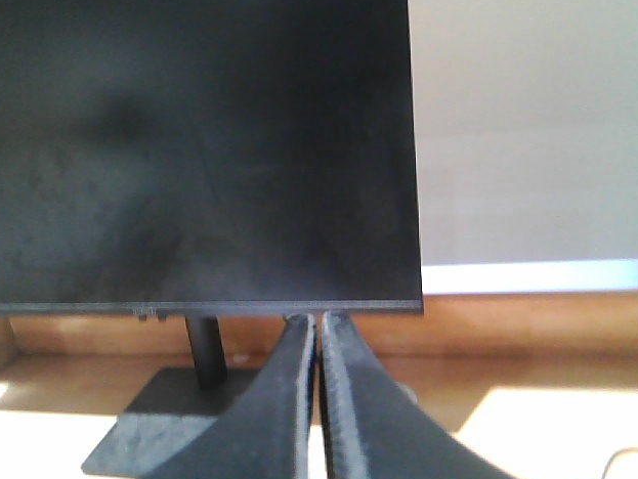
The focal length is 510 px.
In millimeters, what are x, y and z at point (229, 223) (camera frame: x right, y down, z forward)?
(-81, -14, 459)

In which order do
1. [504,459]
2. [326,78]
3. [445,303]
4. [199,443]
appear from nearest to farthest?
1. [199,443]
2. [326,78]
3. [504,459]
4. [445,303]

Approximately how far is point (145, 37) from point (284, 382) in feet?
1.320

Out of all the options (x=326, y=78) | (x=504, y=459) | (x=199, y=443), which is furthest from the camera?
(x=504, y=459)

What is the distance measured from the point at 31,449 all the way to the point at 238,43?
0.507 metres

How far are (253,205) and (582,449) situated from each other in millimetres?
381

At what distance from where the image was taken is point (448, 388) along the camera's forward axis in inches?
23.60

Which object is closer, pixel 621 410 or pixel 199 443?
pixel 199 443

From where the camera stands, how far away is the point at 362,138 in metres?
0.401

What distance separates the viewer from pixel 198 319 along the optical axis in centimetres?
60.8

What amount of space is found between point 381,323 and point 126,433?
0.327 meters

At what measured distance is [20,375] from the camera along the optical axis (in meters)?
0.744

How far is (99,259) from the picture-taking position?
0.507 m

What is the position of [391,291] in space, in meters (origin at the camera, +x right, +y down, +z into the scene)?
(0.063, 0.045, 0.444)

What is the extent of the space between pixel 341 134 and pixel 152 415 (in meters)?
0.412

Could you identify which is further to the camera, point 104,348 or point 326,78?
point 104,348

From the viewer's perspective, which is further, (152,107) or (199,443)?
(152,107)

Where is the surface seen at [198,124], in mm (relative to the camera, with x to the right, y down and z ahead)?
(-103, -98, 430)

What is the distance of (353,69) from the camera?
38.4cm

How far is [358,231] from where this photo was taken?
432 mm

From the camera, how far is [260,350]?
705mm

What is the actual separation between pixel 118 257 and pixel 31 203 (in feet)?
0.333

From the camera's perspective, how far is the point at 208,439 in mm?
70
